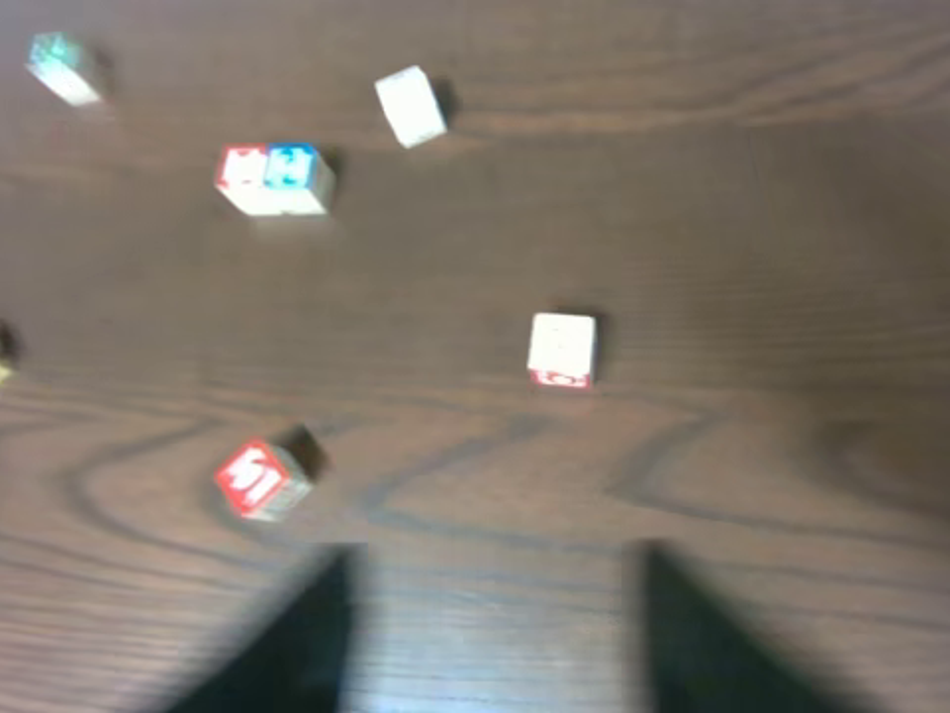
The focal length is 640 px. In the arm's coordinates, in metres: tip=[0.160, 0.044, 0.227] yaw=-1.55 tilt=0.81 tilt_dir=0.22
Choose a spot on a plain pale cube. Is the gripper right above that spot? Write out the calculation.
Plain pale cube: at (412, 111)
Spot straight below the gripper: (587, 593)
Offset right in the picture ≈ -0.093 m
Offset up in the picture ≈ 0.281 m
Picture right, in the arm's axes = (cos(yaw), sin(yaw)) = (cos(-1.55), sin(-1.55)) = (0.021, -1.000)
Picture up, in the arm's axes = (-sin(yaw), cos(yaw)) = (1.000, 0.021)
Move = offset right × picture right + offset up × picture up = -0.093 × (0.021, -1.000) + 0.281 × (1.000, 0.021) = (0.279, 0.099) m
New position = tip + move = (0.160, 0.044) + (0.279, 0.099) = (0.439, 0.143) m
Length of the move = √(0.279² + 0.099²) = 0.296 m
Lined up (within 0.02 m)? 0.296 ≥ 0.02, so no
